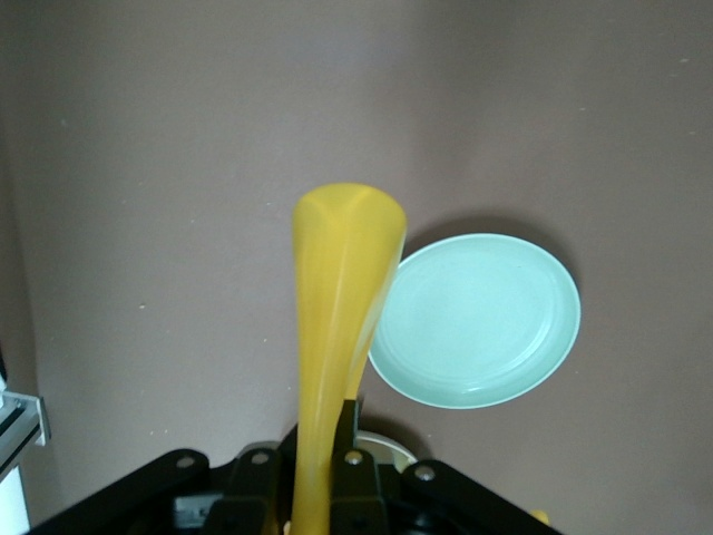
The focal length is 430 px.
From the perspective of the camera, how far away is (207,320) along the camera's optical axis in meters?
0.436

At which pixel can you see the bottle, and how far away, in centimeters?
[340, 290], 12.9 centimeters

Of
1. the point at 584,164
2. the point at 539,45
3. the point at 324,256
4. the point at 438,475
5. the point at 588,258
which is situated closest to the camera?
the point at 438,475

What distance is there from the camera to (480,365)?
1.456 feet

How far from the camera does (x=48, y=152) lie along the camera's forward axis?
0.358 metres

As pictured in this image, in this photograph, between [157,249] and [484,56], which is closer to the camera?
[484,56]

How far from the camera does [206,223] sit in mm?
385

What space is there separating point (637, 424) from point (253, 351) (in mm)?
439

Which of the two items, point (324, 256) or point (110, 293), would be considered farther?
point (110, 293)

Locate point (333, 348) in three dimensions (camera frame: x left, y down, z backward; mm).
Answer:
(7, 22, -122)

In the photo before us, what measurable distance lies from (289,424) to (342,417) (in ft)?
1.284

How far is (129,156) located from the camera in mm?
358

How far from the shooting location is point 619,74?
316 millimetres

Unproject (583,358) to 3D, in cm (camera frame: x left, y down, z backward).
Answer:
(-23.2, 9.2, -44.4)

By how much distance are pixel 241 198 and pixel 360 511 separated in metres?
0.321

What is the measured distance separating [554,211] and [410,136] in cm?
14.1

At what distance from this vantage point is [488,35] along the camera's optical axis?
12.10 inches

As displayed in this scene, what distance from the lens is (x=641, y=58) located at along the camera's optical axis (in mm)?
311
